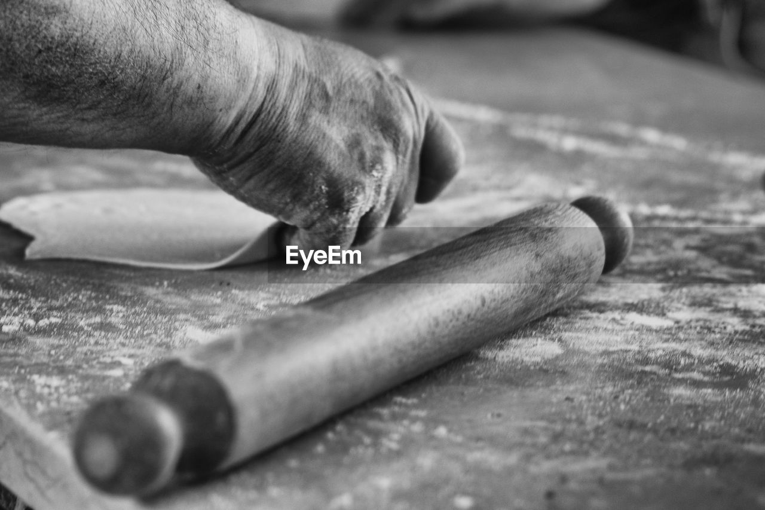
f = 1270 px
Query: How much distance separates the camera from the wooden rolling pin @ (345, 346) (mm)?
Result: 559mm.
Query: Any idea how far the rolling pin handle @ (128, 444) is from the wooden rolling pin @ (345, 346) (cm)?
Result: 11cm.
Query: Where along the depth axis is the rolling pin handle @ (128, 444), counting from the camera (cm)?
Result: 50cm.
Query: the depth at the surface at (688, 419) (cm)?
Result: 59cm.
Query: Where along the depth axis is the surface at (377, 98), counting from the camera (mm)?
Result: 737mm.
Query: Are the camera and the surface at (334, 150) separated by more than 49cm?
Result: Yep.
